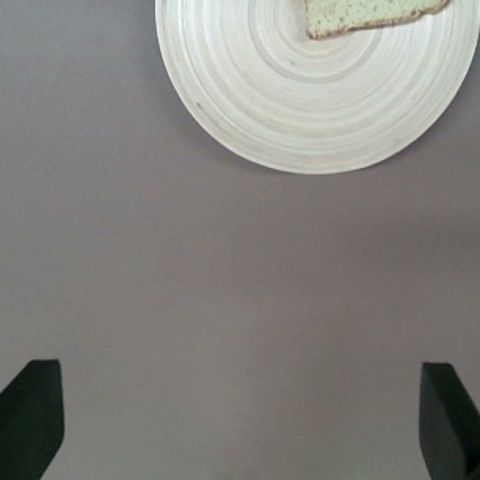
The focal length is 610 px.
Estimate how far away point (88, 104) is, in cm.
62.3
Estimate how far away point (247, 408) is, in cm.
67.1
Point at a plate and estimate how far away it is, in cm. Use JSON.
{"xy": [294, 102], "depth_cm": 59.4}
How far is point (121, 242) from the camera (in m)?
0.645
